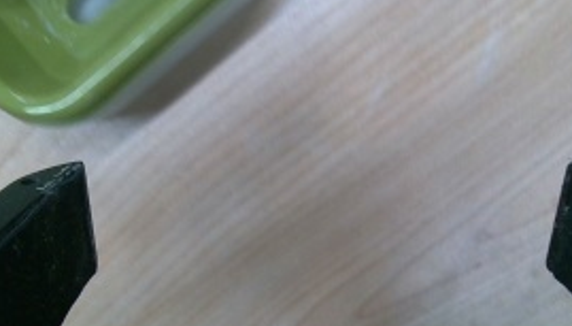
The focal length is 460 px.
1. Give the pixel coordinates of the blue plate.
Can't see any blue plate
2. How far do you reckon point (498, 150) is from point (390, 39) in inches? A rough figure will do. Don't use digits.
Two inches
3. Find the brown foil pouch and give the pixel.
No brown foil pouch in this image
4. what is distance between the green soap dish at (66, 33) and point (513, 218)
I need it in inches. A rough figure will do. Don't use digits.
Six inches
